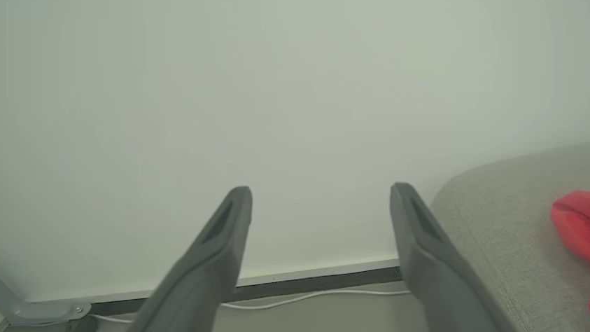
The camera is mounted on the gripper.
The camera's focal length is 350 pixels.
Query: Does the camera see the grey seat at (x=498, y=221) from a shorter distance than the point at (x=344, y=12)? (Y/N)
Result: Y
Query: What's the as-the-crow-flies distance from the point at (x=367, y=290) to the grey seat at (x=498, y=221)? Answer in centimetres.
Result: It comes to 45.3cm.
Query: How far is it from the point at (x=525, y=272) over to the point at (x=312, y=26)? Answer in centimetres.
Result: 42.5cm or so.
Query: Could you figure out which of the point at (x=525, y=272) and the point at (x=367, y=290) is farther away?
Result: It's the point at (x=367, y=290).
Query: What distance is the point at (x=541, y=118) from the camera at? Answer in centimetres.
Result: I'd estimate 56.2cm.
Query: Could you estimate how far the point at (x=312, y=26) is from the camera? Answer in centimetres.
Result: Roughly 52.5cm from the viewpoint.
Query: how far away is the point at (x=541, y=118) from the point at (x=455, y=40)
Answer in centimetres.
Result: Roughly 21.3cm in a straight line.
